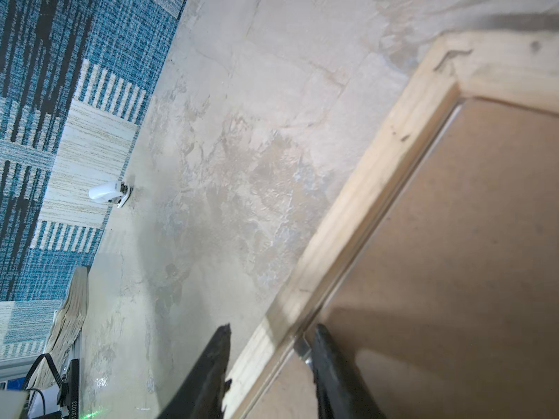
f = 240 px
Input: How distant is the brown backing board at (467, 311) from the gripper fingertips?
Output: 6.8 cm.
